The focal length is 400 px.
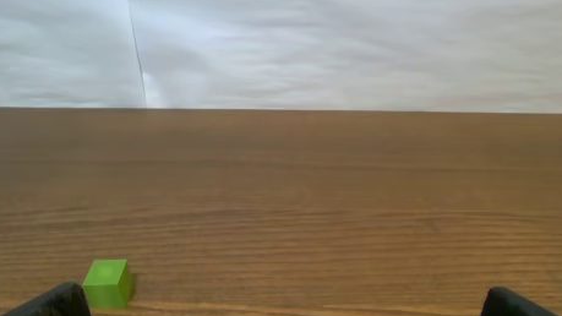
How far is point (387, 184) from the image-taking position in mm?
448

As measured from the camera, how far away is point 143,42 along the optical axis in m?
0.59

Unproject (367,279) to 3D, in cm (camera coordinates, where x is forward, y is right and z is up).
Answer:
(32.5, 7.2, -10.1)

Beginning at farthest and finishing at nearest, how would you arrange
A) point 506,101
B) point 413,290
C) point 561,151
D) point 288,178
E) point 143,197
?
point 506,101 > point 561,151 > point 288,178 > point 143,197 > point 413,290

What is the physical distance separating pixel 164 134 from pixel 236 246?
25.6 cm

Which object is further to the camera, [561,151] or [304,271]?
[561,151]

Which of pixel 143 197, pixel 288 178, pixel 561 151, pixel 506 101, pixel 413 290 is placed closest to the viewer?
pixel 413 290

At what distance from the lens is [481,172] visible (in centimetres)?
46.8

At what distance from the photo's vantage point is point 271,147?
522mm

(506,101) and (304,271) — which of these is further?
(506,101)

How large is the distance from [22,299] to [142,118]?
0.34 meters

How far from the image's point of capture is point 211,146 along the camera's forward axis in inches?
20.58

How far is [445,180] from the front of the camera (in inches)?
17.82

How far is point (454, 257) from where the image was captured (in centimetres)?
34.6

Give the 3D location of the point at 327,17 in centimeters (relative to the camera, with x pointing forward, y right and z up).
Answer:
(55.9, 6.4, 19.1)

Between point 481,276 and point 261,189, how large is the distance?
0.23 m

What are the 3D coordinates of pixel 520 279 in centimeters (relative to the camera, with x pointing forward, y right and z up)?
(32.3, 20.0, -10.2)

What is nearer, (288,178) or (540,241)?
(540,241)

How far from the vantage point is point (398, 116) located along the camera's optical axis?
60.0 cm

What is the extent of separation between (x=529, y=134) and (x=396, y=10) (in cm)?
25.2

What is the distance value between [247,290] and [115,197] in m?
0.20

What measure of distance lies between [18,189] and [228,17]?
0.34 m

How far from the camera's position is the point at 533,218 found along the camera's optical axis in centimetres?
39.4
